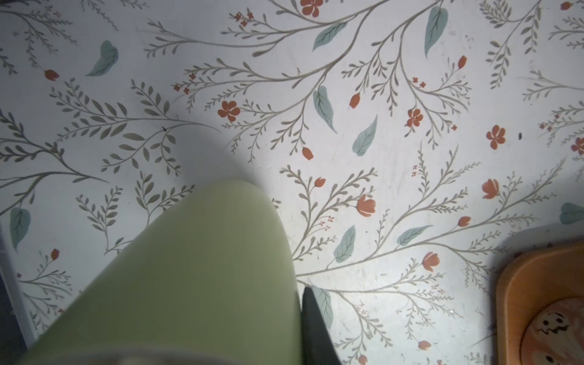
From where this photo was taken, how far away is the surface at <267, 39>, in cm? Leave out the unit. 14.9
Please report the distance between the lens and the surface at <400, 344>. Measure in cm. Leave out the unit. 18.3
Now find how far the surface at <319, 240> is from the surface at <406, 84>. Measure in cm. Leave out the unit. 13.3
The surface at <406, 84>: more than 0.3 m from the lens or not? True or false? False
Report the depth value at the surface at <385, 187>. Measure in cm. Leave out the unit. 16.6
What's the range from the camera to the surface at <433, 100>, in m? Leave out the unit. 0.159
